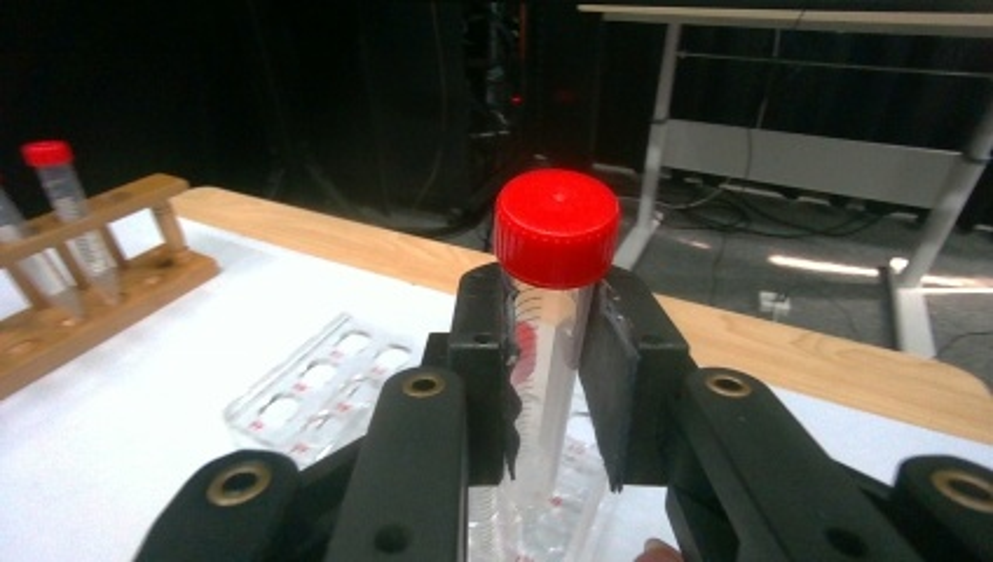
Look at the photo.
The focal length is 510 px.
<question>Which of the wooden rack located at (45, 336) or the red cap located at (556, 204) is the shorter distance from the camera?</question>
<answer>red cap</answer>
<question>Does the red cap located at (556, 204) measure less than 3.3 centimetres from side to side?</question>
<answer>Yep.</answer>
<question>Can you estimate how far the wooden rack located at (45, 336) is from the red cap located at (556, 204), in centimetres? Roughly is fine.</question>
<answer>42</answer>
